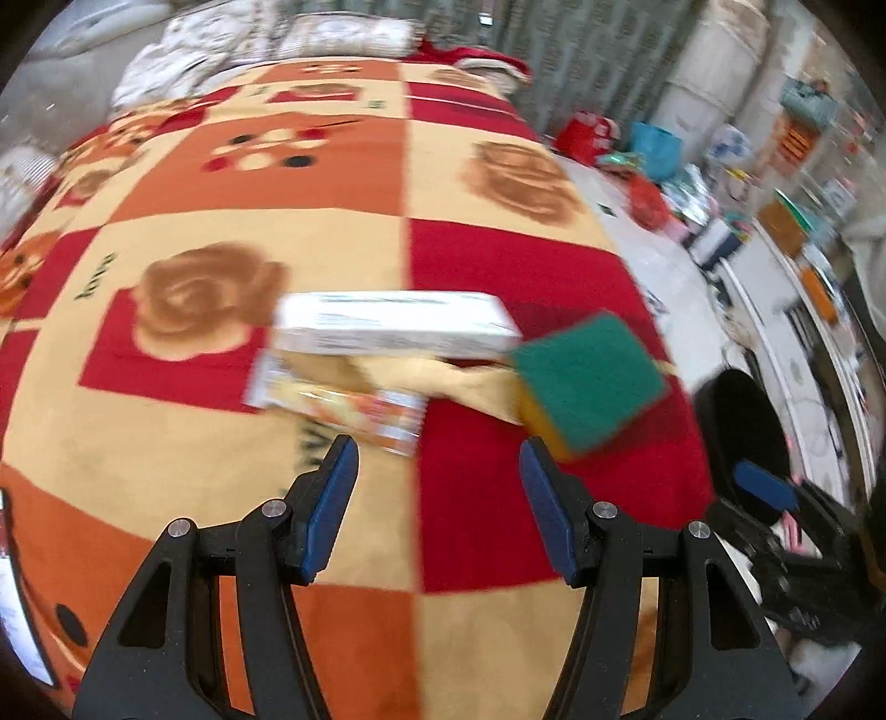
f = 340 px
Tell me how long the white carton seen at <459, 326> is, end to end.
130 millimeters
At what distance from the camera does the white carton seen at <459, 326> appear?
178 millimeters
